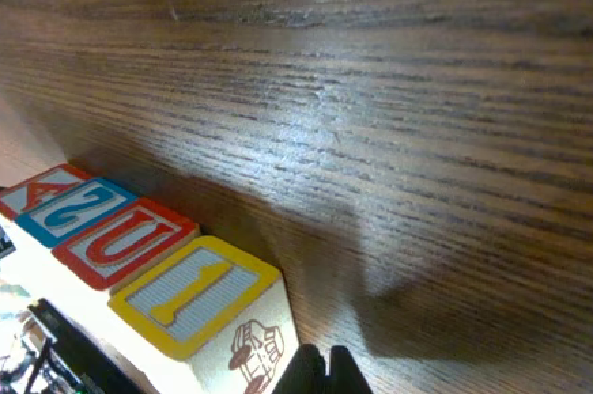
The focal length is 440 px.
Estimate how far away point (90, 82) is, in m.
0.12
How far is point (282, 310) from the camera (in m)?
0.10
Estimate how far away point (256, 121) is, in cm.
8.0
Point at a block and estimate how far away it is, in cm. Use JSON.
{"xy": [136, 235], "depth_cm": 11.7}
